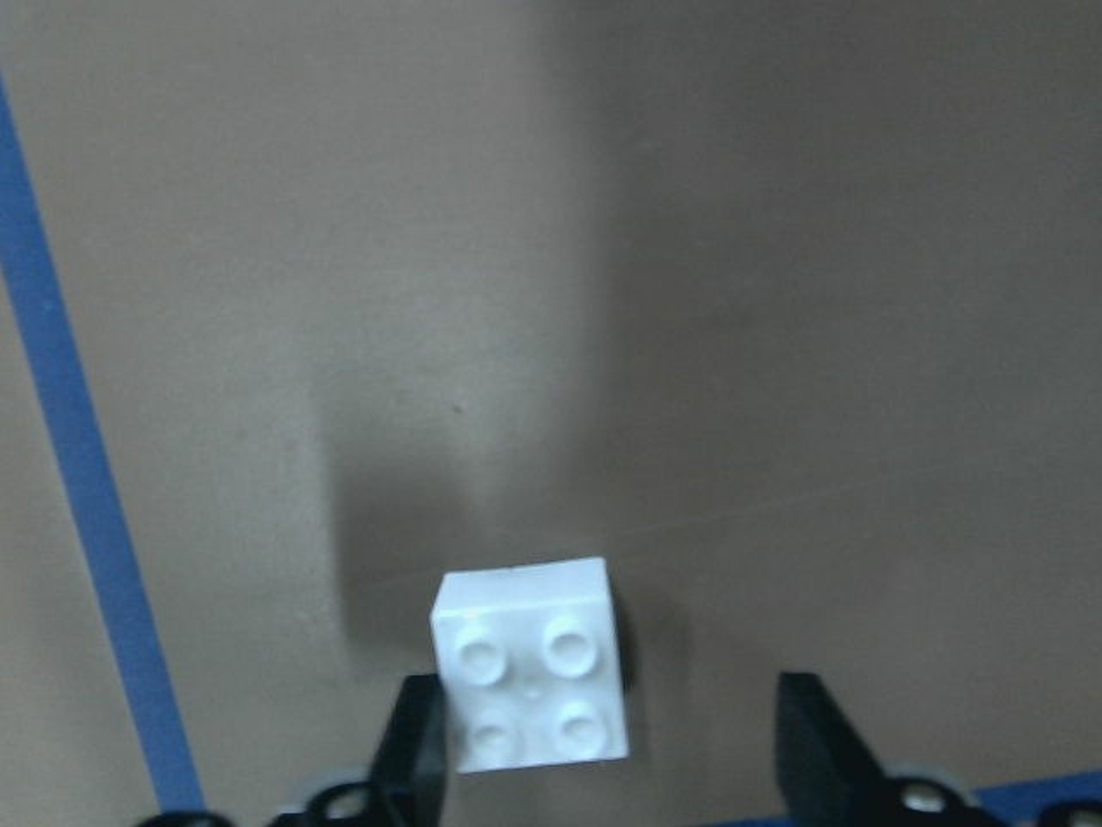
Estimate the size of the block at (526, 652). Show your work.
Real span ≈ 3.6 cm
Opposite edges: (517, 567), (538, 764)
Apparent span = √((538 - 517)² + (764 - 567)²) = 198 px
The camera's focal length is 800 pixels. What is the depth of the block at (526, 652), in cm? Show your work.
Depth = focal length × real span / apparent span = 800 × 3.6 / 198 = 14.5 cm
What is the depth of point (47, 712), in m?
0.17
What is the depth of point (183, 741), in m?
0.17
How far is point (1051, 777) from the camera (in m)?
0.17
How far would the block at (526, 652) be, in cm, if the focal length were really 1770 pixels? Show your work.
Depth = focal length × real span / apparent span = 1770 × 3.6 / 198 = 32.2 cm
